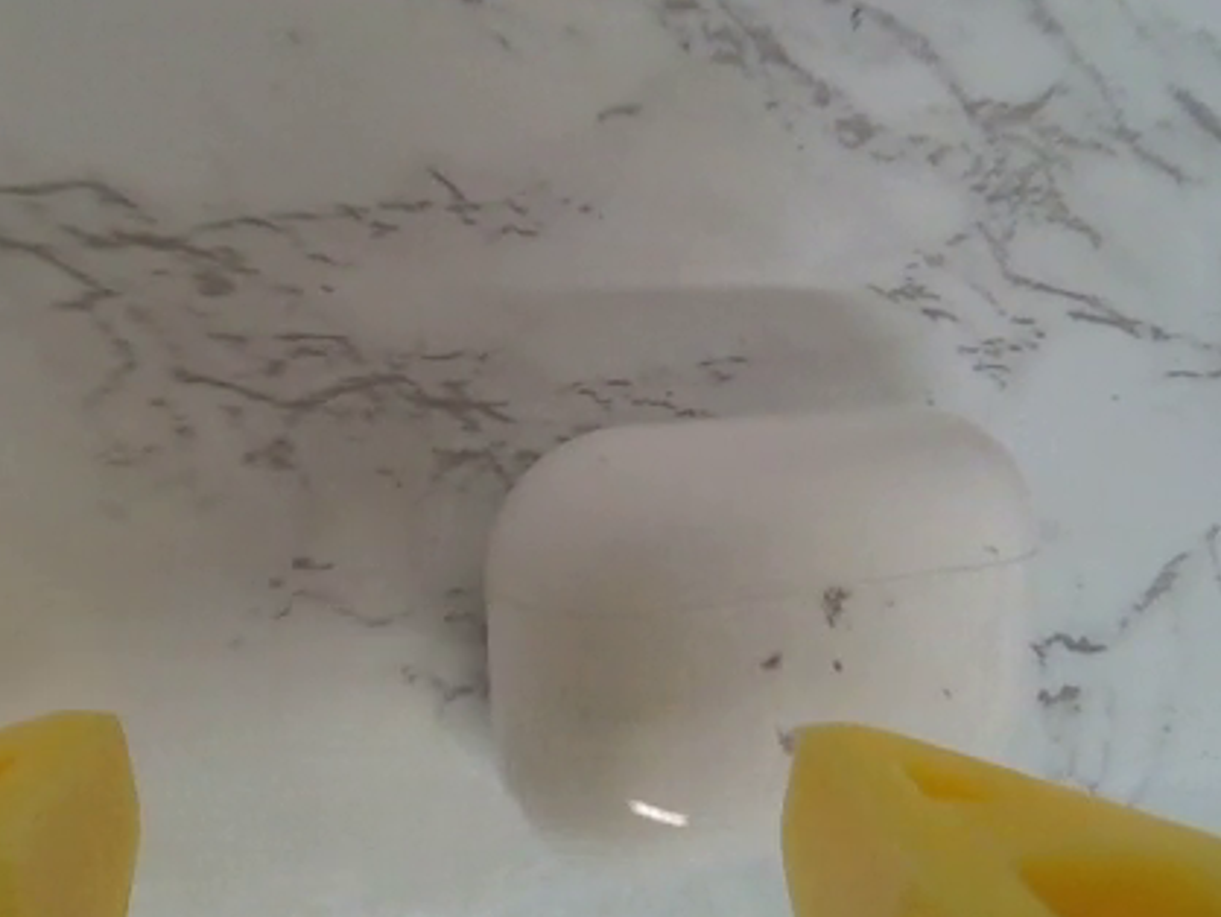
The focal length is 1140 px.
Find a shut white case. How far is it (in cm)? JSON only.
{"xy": [755, 605], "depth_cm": 10.5}
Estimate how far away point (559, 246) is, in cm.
11.6
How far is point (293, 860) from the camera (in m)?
0.113
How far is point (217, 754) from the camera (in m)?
0.110
